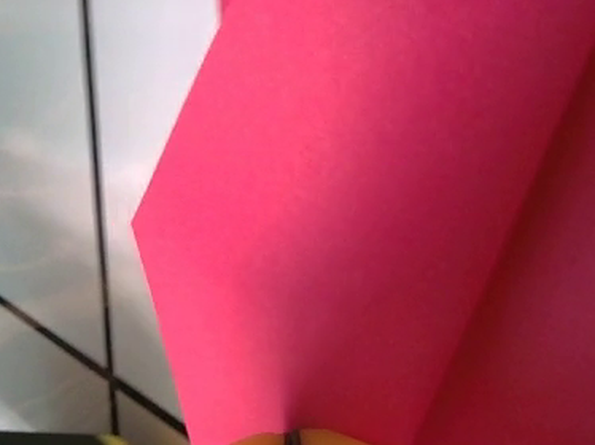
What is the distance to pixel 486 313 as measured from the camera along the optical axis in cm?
8.0

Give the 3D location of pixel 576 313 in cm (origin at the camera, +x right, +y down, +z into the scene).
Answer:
(3.2, 1.1, 7.3)

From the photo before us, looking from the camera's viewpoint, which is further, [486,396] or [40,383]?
[40,383]

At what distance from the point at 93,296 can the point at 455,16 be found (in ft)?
0.395

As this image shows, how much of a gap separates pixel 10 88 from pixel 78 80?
0.118ft

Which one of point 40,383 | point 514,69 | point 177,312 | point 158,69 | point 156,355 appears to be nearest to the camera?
point 514,69

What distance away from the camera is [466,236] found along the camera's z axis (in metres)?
0.075

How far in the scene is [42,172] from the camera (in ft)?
0.529

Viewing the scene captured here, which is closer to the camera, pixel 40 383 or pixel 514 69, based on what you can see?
pixel 514 69

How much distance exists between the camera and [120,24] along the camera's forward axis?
0.125m

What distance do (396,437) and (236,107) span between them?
51mm

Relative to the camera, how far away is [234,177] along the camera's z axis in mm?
83

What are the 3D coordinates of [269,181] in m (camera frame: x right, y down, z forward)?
(-0.004, -0.005, 0.080)

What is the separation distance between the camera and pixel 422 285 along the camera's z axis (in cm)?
7.8

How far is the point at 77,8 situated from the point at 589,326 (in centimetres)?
11.7

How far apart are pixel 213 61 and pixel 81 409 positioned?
13.1cm

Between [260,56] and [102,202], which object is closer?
[260,56]

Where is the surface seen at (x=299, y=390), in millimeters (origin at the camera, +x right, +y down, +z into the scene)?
(0, 23, 88)

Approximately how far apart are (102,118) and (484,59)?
94 mm

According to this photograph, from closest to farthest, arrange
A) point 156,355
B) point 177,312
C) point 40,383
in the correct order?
point 177,312, point 156,355, point 40,383

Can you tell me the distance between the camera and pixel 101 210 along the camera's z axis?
14.6 centimetres

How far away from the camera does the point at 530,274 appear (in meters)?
0.075

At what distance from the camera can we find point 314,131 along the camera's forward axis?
75 millimetres
